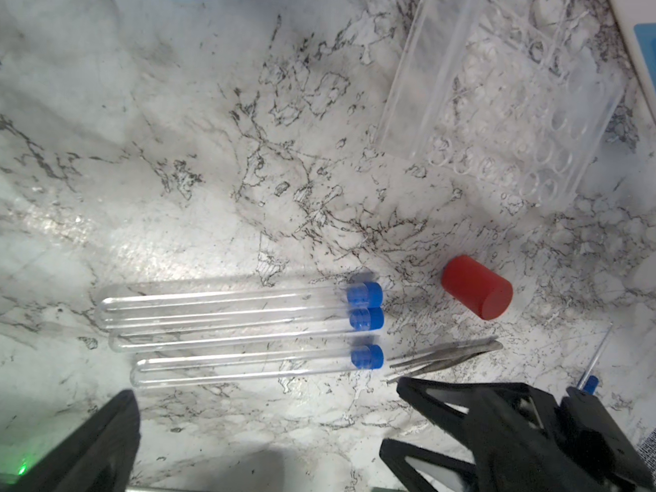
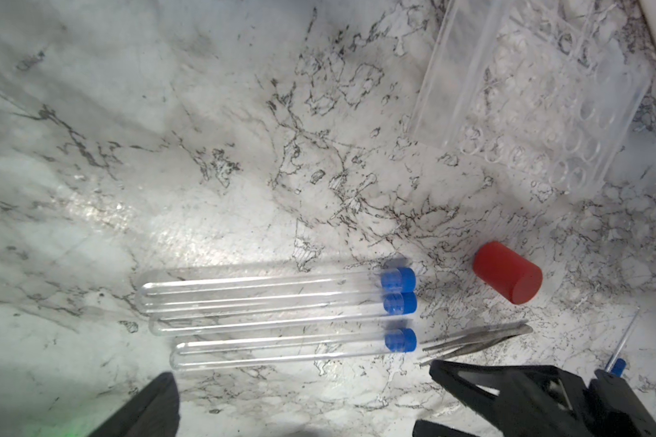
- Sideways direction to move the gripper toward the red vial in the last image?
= right
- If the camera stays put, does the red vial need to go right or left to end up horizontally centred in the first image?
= left
